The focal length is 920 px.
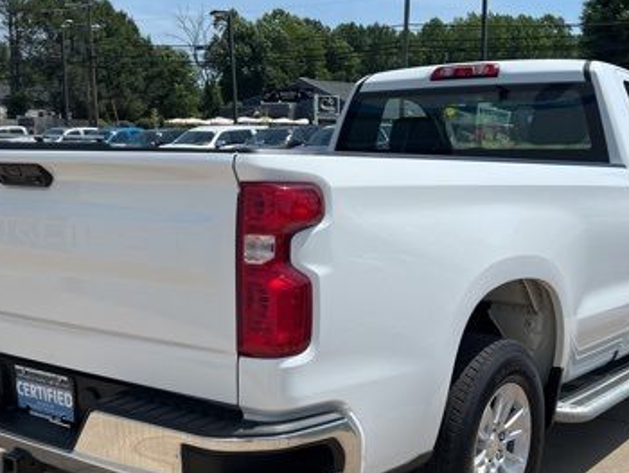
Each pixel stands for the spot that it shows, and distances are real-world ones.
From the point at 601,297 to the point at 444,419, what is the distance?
4.44ft

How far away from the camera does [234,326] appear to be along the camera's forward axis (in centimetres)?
263

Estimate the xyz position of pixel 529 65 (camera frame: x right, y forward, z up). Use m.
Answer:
(1.14, 4.94, 0.90)

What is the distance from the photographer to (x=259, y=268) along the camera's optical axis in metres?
2.59

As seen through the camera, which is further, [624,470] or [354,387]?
[624,470]

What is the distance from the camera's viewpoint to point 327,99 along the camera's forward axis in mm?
42666

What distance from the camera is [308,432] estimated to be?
2606mm

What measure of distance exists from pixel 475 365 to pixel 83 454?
141 cm

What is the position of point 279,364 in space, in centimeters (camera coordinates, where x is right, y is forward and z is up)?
(-10, 259, -36)

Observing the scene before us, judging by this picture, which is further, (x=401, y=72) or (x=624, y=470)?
(x=401, y=72)

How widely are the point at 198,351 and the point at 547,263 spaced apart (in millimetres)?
1622

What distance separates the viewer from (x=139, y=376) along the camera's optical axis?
9.46 feet

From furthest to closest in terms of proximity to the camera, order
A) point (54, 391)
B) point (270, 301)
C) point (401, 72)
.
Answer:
point (401, 72)
point (54, 391)
point (270, 301)

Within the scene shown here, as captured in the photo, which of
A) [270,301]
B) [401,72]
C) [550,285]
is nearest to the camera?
[270,301]

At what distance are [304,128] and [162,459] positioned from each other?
28929 millimetres

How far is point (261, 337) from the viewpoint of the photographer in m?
2.60

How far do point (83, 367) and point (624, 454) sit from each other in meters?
3.03

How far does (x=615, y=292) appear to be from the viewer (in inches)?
172

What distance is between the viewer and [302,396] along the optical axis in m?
2.63

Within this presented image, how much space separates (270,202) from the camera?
2.59 meters

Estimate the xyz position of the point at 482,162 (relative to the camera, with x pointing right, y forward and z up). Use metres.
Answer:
(0.63, 3.46, 0.27)

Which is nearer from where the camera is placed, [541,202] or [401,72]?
[541,202]

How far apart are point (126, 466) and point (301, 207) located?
3.16 feet
